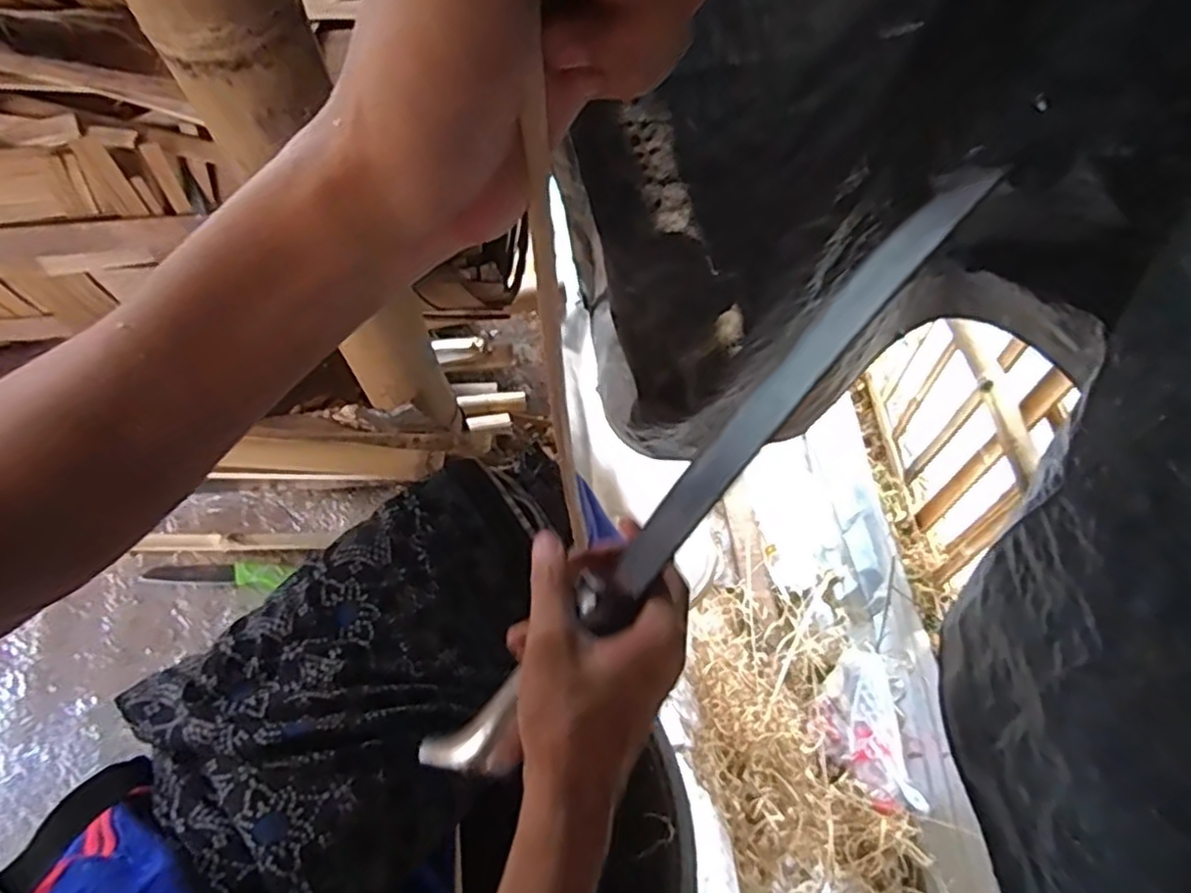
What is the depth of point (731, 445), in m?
0.328
